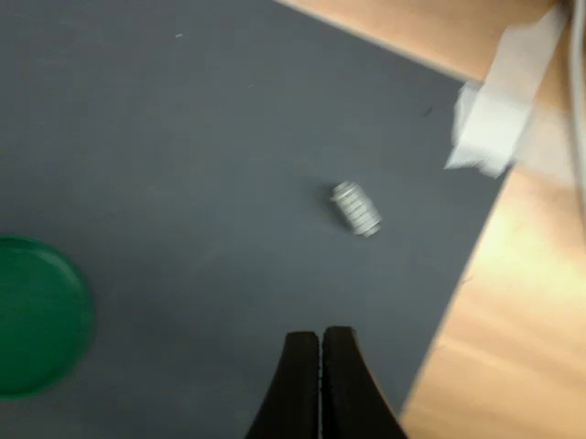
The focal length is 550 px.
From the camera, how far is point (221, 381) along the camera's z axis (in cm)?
30.1

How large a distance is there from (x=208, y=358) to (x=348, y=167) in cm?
12.8

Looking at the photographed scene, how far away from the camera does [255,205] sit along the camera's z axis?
29.9cm

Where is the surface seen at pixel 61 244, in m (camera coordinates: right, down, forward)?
(-0.122, 0.013, 0.294)

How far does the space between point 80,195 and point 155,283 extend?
0.198 ft

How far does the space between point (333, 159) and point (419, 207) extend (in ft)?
0.176

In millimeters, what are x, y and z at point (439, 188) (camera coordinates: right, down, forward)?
(79, -17, 303)

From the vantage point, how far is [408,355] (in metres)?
0.306

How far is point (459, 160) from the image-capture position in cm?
30.3

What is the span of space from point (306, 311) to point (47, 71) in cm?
18.5

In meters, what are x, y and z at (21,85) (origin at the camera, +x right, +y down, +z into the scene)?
(-0.141, -0.070, 0.290)

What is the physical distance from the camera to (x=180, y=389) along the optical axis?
0.300 metres

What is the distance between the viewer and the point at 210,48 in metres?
0.294

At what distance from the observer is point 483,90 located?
0.302 meters

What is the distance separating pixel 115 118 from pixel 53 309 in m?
0.105

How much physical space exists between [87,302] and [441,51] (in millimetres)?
231

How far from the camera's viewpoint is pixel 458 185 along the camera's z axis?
304mm

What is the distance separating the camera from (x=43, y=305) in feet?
0.961
